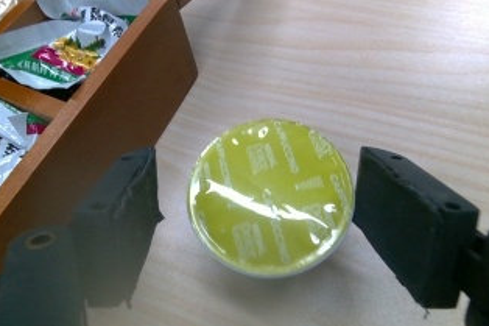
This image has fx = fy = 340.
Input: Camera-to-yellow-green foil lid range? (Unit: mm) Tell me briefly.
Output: Close to 89 mm.
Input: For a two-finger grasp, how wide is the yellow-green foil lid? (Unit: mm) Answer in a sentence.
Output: I'd estimate 44 mm.
